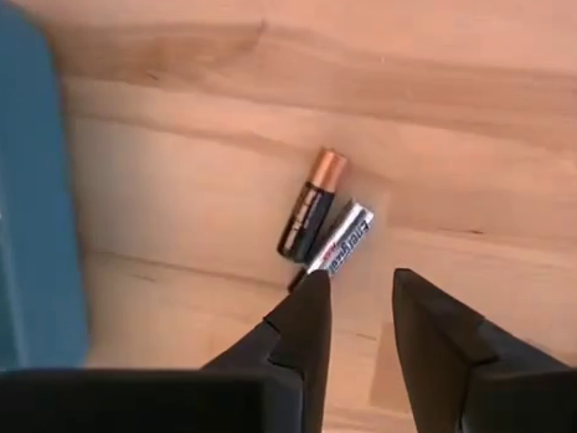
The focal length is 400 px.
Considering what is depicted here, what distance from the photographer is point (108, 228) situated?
19.6cm

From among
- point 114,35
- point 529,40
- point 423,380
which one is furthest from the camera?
point 114,35

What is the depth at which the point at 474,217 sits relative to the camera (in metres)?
0.163

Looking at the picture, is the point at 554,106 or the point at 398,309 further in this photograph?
the point at 554,106

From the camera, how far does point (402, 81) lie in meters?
0.160

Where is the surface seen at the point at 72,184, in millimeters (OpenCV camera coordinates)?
(-101, -15, 195)

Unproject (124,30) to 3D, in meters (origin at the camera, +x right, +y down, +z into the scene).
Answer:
(-0.070, -0.080, 0.179)

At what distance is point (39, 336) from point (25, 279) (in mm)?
25

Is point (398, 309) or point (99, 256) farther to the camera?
point (99, 256)

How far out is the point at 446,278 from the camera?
0.555ft

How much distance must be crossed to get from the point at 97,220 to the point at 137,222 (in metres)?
0.020

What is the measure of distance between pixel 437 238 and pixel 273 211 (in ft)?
0.236

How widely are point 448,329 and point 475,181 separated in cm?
11.0

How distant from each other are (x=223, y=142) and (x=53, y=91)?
7.3 centimetres

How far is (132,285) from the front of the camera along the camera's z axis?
0.199m

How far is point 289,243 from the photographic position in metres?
0.170

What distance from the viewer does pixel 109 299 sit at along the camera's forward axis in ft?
0.663

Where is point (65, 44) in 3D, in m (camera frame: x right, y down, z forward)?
(-0.098, -0.076, 0.185)

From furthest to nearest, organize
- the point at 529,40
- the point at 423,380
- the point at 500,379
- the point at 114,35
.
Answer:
the point at 114,35 > the point at 529,40 > the point at 423,380 > the point at 500,379

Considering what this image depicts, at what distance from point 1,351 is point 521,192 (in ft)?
0.854

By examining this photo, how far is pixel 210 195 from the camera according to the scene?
18.4 centimetres

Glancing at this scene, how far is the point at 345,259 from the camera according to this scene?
174 millimetres

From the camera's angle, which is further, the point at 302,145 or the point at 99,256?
the point at 99,256
